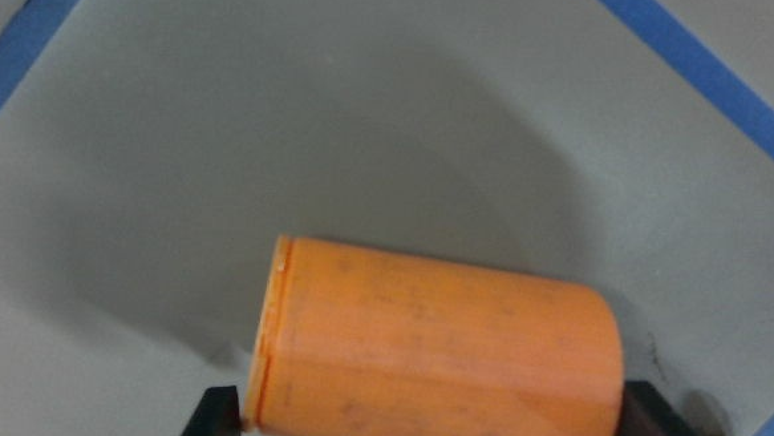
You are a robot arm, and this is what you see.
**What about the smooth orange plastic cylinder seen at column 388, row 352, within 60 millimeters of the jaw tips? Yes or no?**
yes

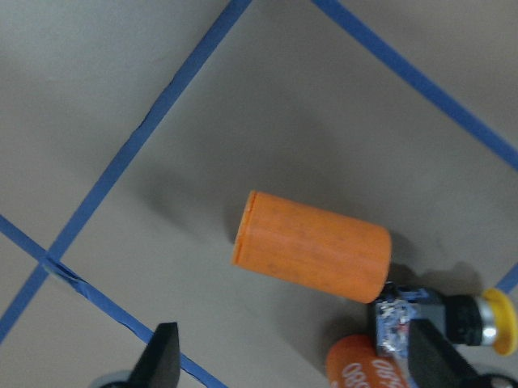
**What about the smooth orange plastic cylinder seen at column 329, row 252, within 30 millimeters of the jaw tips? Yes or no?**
no

